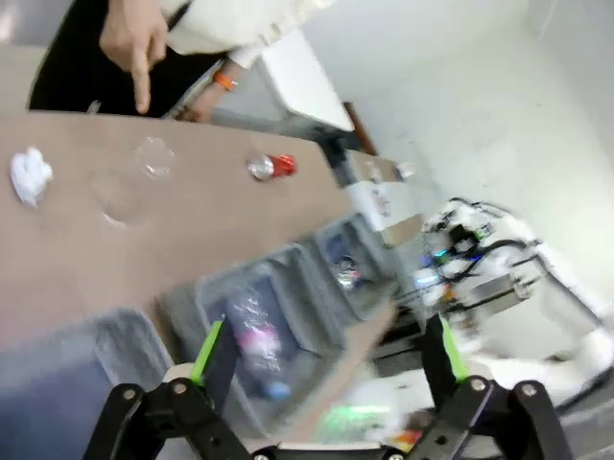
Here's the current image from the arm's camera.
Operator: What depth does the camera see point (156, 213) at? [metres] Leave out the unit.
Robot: 0.48
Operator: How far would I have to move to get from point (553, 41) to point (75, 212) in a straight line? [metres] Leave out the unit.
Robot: 3.67
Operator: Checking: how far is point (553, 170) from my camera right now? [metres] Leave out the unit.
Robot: 2.74
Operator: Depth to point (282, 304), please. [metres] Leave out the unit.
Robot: 0.62
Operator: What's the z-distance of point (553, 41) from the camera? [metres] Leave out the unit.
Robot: 2.30
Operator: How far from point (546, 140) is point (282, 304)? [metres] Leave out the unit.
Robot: 3.32
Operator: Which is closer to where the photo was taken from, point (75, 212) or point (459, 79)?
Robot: point (75, 212)
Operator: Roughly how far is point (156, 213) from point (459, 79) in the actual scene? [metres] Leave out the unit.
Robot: 3.49
